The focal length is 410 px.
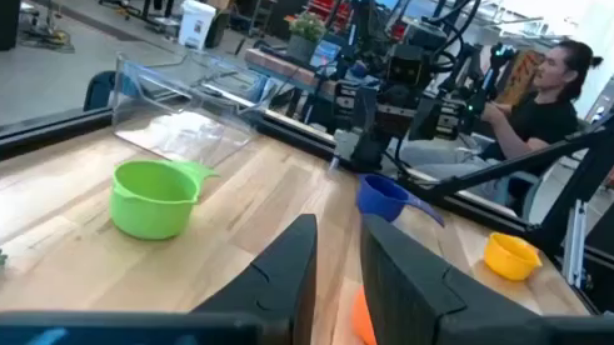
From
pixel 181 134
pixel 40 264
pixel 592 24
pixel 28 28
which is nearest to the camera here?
pixel 40 264

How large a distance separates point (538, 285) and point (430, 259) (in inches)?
24.83

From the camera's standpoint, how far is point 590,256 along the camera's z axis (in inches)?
29.51

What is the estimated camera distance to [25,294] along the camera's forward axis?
0.278 metres

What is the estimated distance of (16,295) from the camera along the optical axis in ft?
0.899

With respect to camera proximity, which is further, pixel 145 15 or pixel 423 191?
pixel 145 15

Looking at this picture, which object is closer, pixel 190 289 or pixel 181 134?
pixel 190 289

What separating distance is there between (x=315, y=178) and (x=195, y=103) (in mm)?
252

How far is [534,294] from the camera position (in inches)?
22.49

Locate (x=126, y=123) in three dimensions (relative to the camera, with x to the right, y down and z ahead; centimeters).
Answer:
(-23.8, -6.5, 53.2)

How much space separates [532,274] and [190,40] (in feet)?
16.584

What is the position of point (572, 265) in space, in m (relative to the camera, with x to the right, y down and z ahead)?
(0.440, 0.155, 0.671)

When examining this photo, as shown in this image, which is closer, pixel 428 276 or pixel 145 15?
pixel 428 276

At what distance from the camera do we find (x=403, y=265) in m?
0.076

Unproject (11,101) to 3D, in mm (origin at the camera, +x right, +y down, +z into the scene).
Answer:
(-1783, -427, 2413)

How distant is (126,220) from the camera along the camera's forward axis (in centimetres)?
36.1

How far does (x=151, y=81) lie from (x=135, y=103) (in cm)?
4.0

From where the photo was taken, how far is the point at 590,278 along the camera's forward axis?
74.7 cm

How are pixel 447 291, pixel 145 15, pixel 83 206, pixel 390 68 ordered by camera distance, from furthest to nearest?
pixel 145 15 > pixel 390 68 > pixel 83 206 > pixel 447 291

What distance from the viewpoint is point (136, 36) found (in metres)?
4.787

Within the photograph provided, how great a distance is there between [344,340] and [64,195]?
296mm

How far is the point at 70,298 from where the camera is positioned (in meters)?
0.288

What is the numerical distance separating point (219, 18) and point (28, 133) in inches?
190.50
